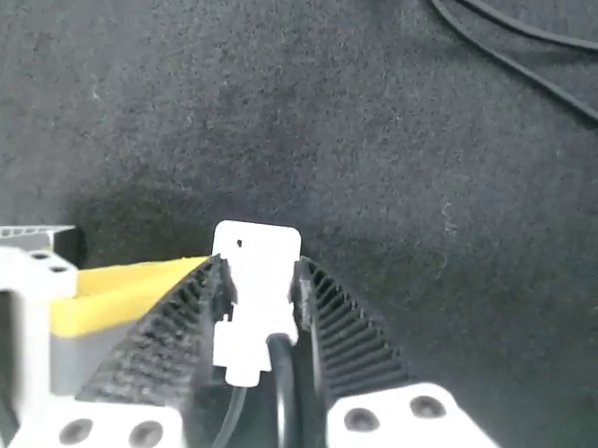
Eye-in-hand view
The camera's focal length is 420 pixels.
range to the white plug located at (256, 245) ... 13.7 cm
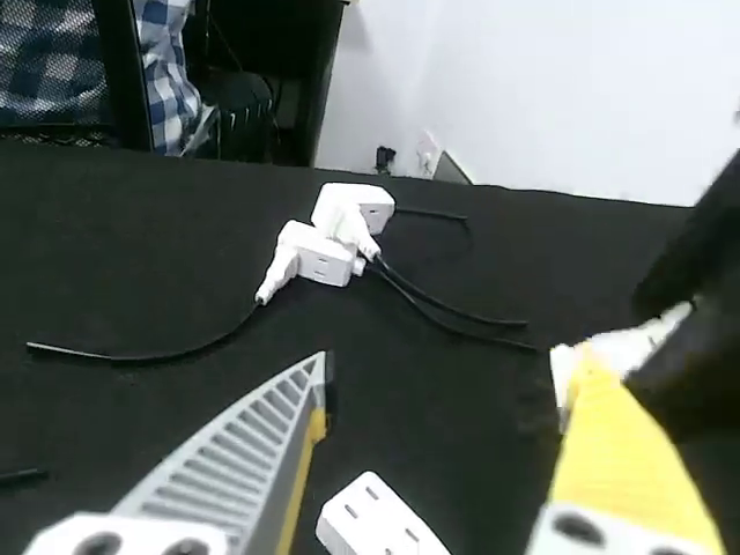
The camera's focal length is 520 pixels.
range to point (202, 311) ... 25.8 cm
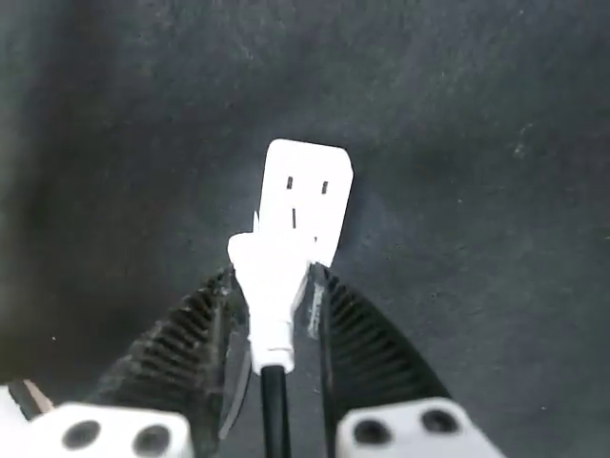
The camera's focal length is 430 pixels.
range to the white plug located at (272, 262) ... 12.9 cm
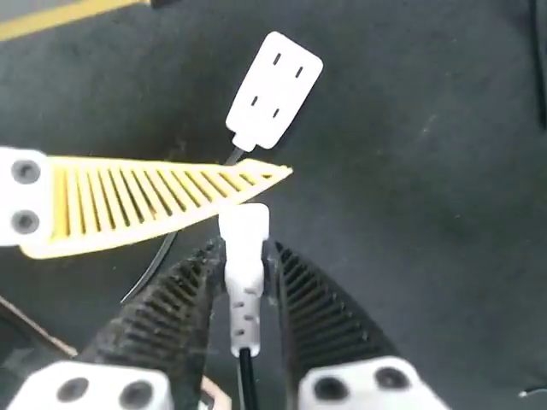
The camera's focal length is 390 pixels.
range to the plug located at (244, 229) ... 12.9 cm
